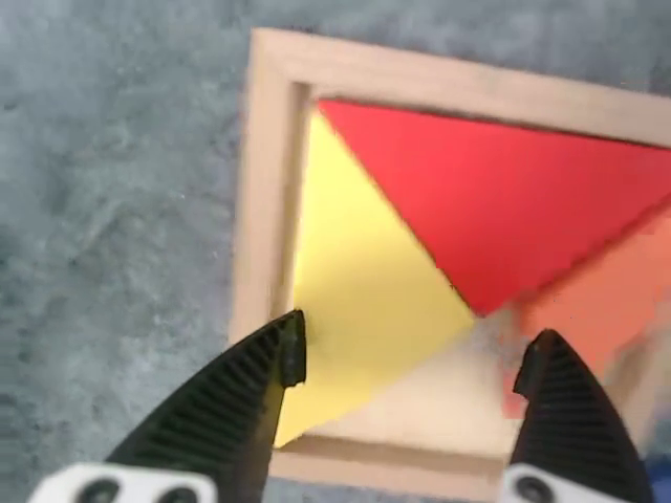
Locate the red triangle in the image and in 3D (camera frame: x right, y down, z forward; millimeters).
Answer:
(493, 199), at (41, -12, 121)

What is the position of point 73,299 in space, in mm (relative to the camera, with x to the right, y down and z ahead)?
(-76, 16, 142)

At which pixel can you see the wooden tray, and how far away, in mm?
(274, 189), 118 mm

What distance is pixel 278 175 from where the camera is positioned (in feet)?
0.38

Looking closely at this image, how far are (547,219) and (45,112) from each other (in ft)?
0.43

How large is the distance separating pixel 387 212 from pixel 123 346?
0.09 meters

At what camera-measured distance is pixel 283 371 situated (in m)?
0.11

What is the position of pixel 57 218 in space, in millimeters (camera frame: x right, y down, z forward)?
(-76, -8, 134)

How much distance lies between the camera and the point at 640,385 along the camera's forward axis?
0.14m

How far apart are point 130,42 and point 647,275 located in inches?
5.55

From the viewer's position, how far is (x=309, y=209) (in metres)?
0.12

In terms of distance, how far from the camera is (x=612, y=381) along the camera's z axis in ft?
0.47

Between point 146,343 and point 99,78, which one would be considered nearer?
point 99,78

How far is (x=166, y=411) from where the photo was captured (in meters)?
0.09

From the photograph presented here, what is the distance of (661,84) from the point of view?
0.374ft

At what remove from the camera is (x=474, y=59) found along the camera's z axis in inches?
4.42

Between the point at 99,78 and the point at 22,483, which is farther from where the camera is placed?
the point at 22,483
